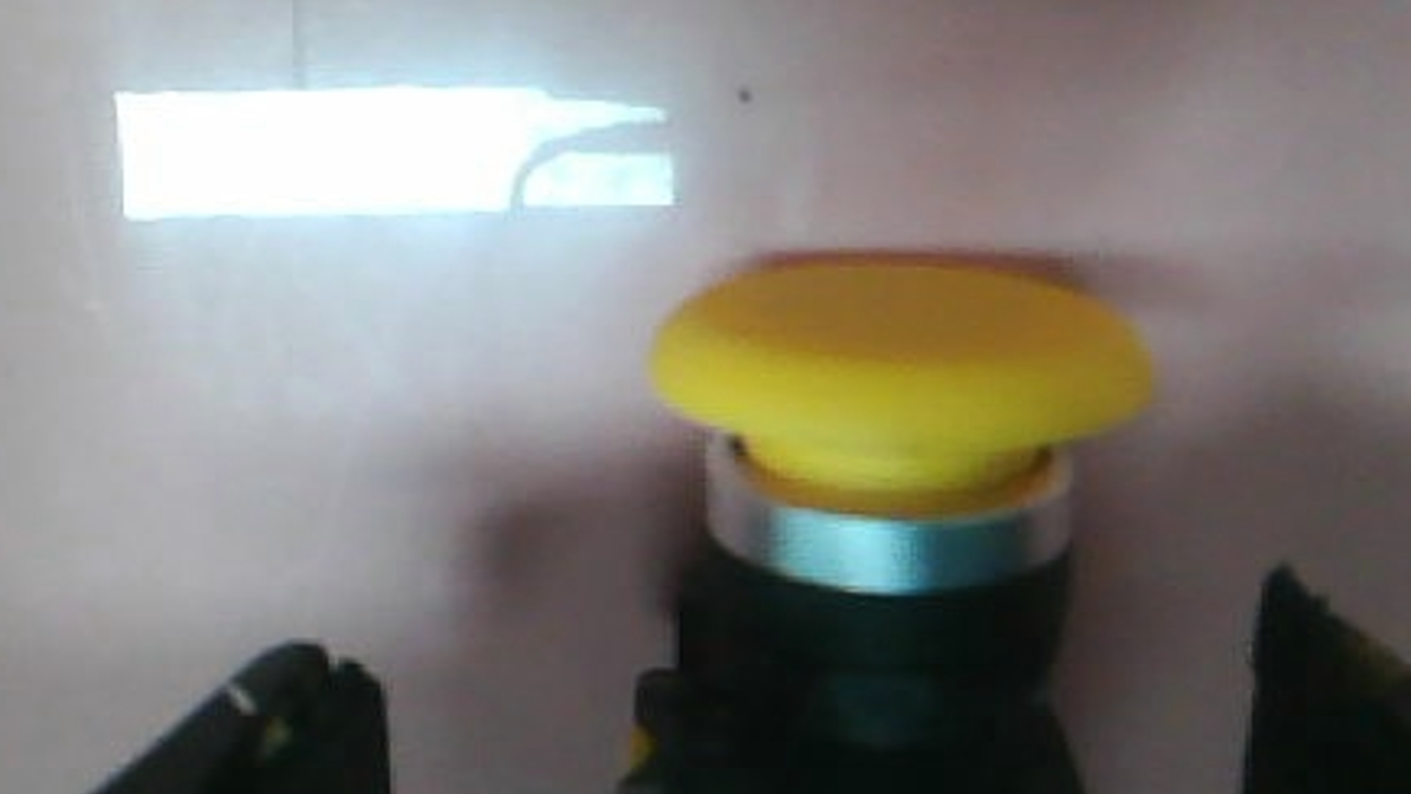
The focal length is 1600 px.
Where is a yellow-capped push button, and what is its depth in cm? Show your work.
Location: (885, 385)
Edge pixels: (651, 370), (1141, 405)
Size in the image = √((1141 − 651)² + (405 − 370)²) = 491 px
Actual size ≈ 3.8 cm
Distance from the camera = focal length × actual size / size in the image = 1600 × 3.8 / 491 = 12.4 cm
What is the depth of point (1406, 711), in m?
0.095
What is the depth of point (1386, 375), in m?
0.147
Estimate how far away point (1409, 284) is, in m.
0.146
